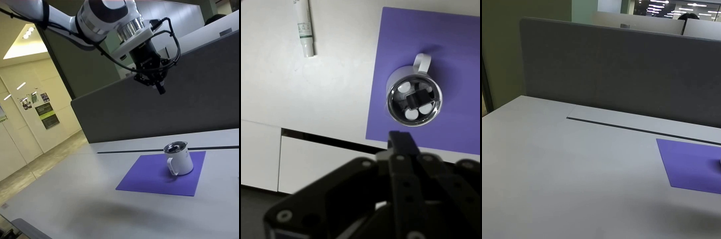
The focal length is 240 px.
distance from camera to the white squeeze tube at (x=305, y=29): 43.4 centimeters
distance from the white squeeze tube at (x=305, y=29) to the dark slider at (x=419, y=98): 23.6 centimeters
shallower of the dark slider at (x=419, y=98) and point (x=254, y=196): the dark slider at (x=419, y=98)
